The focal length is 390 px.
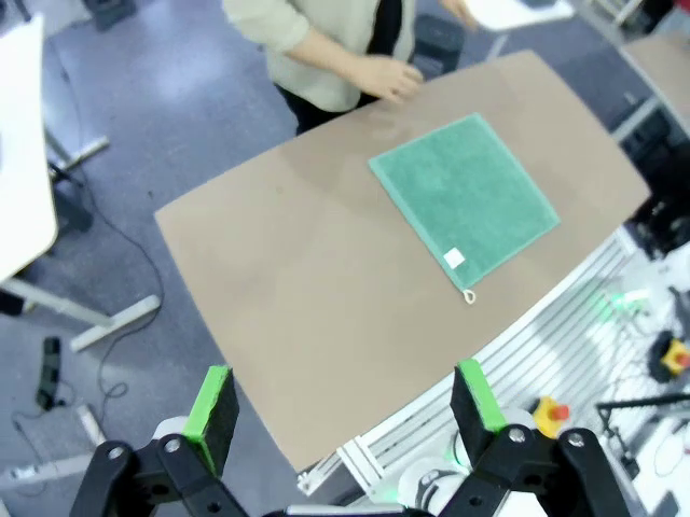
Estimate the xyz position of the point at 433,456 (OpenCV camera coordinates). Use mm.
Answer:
(199, 418, 776)

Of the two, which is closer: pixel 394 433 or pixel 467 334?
pixel 467 334

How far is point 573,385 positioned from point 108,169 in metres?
2.218

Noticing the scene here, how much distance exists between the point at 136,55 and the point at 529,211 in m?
2.495

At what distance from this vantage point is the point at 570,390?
84.7cm

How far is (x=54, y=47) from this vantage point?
2052 millimetres

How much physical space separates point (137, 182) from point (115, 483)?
79.46 inches

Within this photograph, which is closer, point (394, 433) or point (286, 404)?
point (286, 404)

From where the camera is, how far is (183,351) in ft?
5.052

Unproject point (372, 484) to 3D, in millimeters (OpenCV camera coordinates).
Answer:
(63, 474, 760)

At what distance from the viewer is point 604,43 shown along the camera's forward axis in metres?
2.549

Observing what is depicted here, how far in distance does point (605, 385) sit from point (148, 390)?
1.675 metres

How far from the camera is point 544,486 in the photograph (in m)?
0.089

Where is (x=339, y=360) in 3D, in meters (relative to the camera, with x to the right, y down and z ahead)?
(-0.008, 0.173, 0.707)

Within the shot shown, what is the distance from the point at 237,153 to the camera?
1.847 meters

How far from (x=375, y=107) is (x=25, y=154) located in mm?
979

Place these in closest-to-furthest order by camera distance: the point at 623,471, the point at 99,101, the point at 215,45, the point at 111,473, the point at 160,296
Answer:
1. the point at 111,473
2. the point at 623,471
3. the point at 160,296
4. the point at 99,101
5. the point at 215,45

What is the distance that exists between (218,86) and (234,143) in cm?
44.2

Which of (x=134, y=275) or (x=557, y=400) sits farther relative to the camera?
(x=134, y=275)

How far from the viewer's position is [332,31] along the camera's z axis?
28.21 inches

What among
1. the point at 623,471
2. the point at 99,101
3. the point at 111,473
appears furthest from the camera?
the point at 99,101

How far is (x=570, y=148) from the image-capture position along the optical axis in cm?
91.1

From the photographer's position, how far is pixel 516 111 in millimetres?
931
